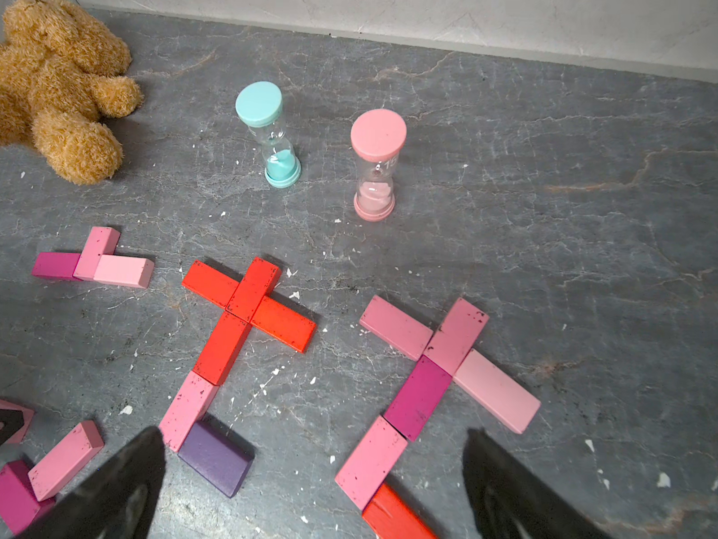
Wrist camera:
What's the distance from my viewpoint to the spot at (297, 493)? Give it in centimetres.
24.7 centimetres.
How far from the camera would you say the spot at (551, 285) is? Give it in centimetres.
30.4 centimetres.
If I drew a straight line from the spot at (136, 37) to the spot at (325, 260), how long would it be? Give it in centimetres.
50.8 centimetres.
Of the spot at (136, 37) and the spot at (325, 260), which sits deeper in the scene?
The spot at (136, 37).
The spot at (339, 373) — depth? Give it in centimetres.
27.9 centimetres.
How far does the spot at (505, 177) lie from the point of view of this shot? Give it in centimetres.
34.4 centimetres.
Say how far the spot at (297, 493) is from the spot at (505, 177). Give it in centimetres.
34.9 centimetres.
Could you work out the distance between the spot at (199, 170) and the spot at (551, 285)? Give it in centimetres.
40.4 centimetres.
